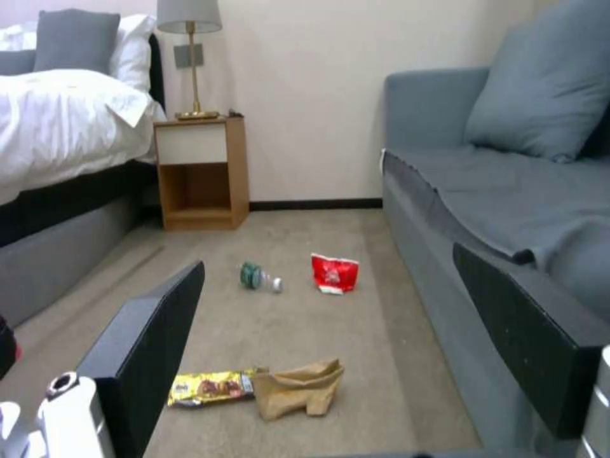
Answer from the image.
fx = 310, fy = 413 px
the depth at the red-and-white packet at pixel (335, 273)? It's roughly 41.4 in from the lens.
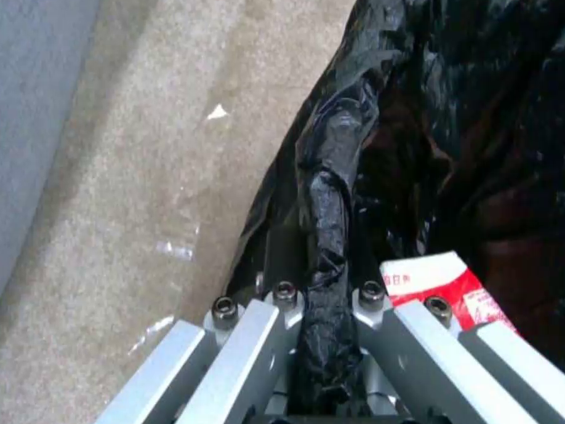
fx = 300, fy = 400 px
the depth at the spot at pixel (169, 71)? It's roughly 17.3 in from the lens.
